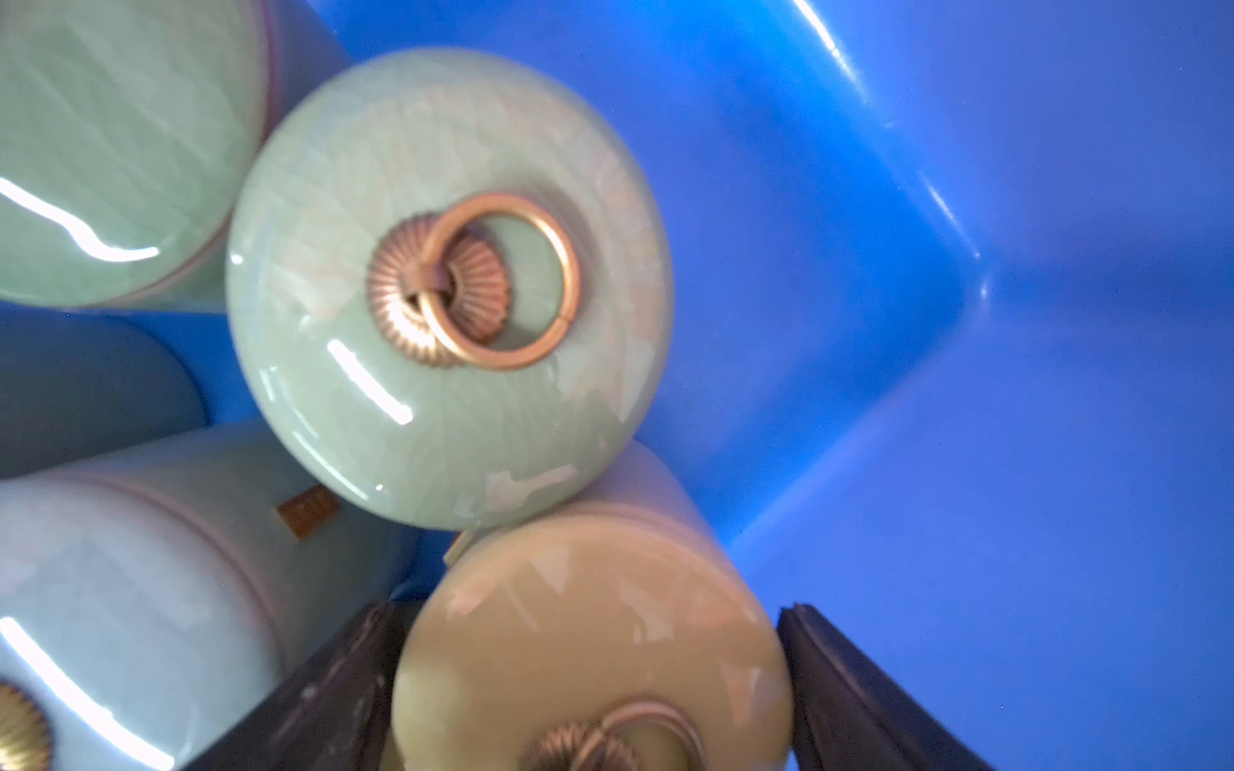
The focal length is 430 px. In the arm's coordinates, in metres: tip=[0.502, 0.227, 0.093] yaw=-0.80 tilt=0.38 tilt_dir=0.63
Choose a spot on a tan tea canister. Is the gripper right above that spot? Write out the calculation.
Tan tea canister: pixel (586, 666)
Spot straight below the gripper: (599, 631)
Error right in the image ≈ -0.004 m
Error up in the image ≈ 0.012 m (as if seen from straight overhead; perspective puts the point's pixel below the landing spot)
Image right, in the arm's axes = (cos(yaw), sin(yaw)) = (cos(-0.80), sin(-0.80)) = (0.697, -0.717)
Image up, in the arm's axes = (-sin(yaw), cos(yaw)) = (0.717, 0.697)
Move = error right × image right + error up × image up = -0.004 × (0.697, -0.717) + 0.012 × (0.717, 0.697) = (0.006, 0.011) m
Target = tip + move = (0.502, 0.227) + (0.006, 0.011) = (0.508, 0.238) m
Distance to move = √(0.006² + 0.011²) = 0.013 m
Lined up (within 0.02 m)? 0.013 < 0.02, so yes
